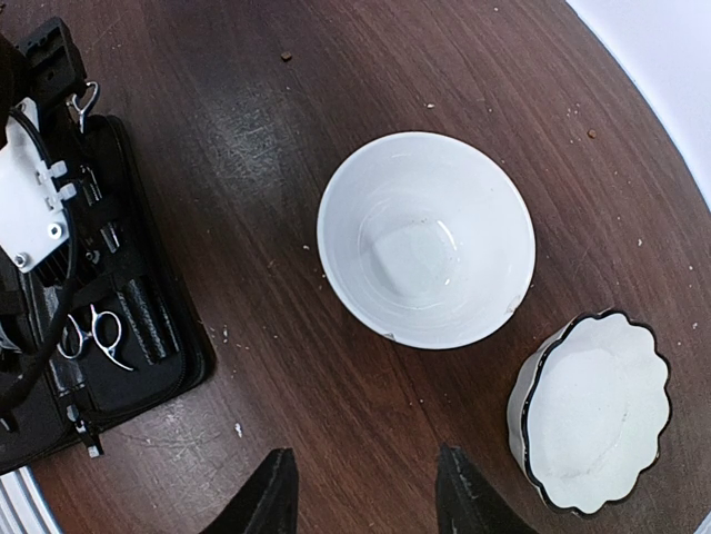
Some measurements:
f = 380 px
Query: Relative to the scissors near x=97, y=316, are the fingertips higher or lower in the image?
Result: Lower
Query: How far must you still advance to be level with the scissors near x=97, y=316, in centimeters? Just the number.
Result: 10.9
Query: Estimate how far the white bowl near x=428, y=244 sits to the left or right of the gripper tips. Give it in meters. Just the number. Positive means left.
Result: -0.041
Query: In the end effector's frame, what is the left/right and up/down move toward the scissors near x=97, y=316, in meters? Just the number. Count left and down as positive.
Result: (+0.174, +0.025)
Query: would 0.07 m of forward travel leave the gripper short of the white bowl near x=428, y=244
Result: Yes
